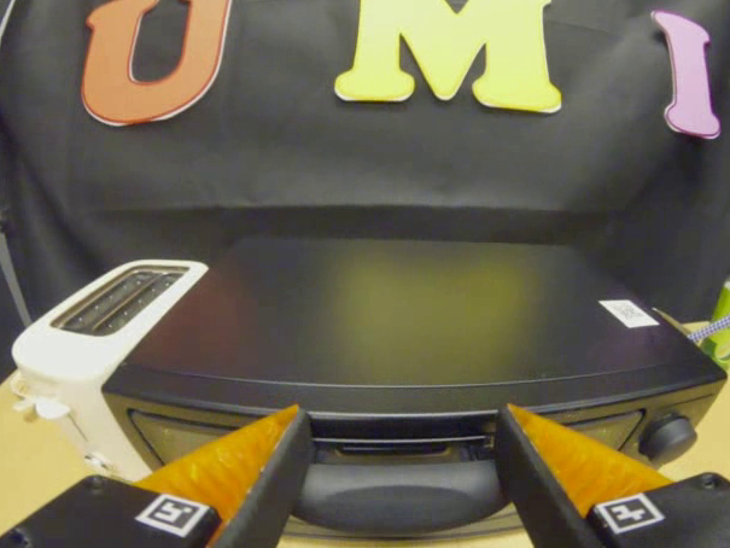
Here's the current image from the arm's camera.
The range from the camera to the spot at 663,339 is 174 millimeters.
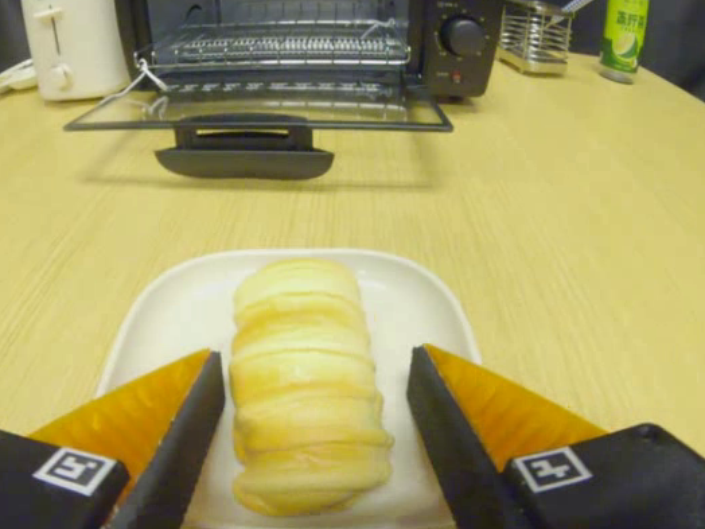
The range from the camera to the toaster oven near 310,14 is 460 millimeters.
